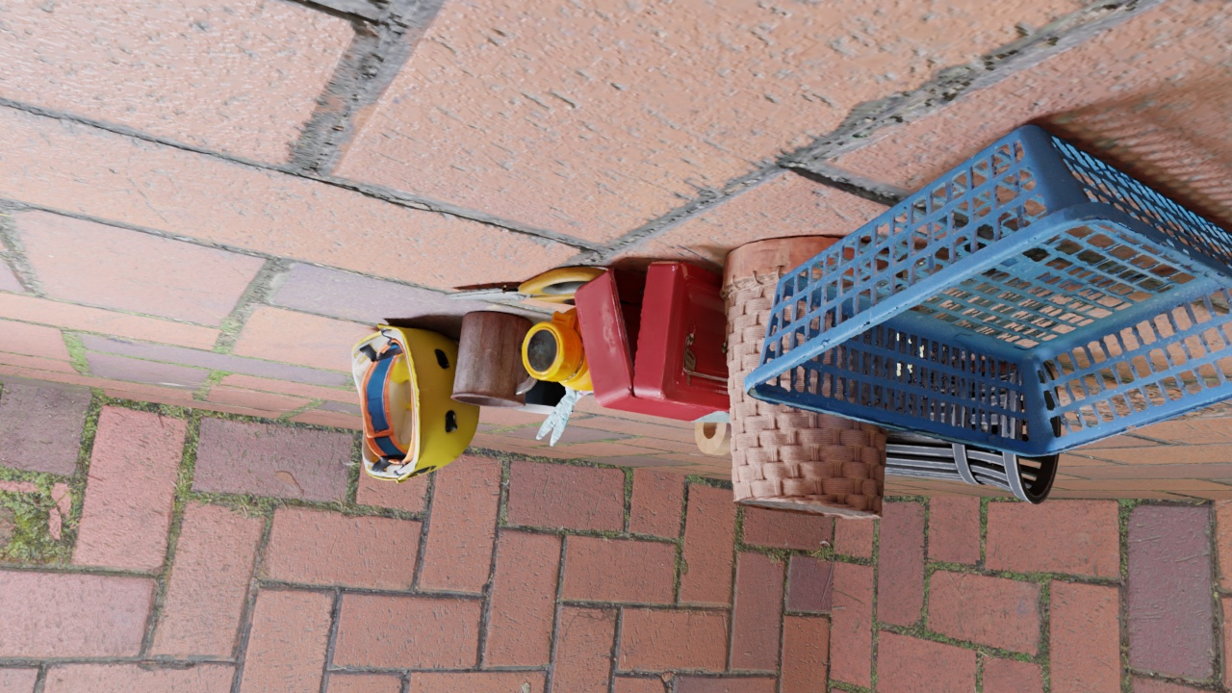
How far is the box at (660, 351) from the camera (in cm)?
82.9
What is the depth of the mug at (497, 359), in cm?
106.6
